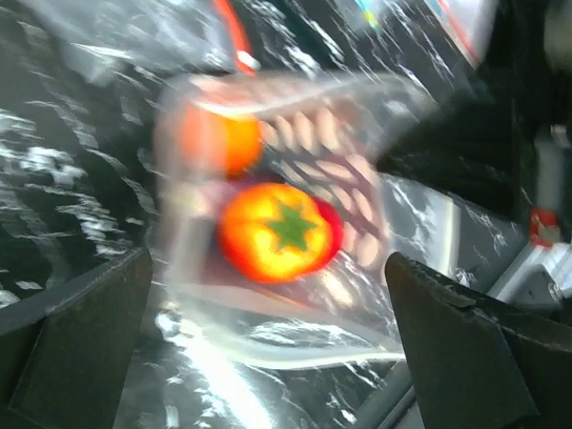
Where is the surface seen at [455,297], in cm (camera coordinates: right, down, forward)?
(4.1, 2.0, 10.1)

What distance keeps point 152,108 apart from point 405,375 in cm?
39.5

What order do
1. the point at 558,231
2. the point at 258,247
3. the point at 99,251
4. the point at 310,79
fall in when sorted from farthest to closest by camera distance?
the point at 310,79, the point at 99,251, the point at 258,247, the point at 558,231

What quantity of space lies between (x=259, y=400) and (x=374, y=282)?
177mm

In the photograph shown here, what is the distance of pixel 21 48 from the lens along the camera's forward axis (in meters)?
0.380

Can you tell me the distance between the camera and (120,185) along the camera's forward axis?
386 millimetres

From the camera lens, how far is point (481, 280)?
52.8cm

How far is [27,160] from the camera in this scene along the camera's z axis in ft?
1.180

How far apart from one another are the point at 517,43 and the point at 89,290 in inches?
5.38

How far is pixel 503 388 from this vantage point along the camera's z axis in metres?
0.077

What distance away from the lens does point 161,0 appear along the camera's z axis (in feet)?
1.449

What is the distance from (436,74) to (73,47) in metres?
0.472

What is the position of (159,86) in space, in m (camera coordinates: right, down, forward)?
(-0.133, -0.134, 0.424)

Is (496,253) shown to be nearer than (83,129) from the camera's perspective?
No

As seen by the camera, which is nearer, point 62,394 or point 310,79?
point 62,394

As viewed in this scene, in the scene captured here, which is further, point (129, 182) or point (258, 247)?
point (129, 182)

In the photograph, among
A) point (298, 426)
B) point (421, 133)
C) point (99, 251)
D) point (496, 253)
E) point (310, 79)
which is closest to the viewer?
point (421, 133)

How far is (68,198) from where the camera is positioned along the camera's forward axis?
365 millimetres

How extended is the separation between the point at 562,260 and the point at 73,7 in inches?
27.26

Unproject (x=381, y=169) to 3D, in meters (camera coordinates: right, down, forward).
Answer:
(0.049, -0.023, 0.215)

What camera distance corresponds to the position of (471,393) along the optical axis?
0.090 m

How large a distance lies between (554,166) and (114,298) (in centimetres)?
14.2

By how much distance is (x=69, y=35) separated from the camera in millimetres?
401
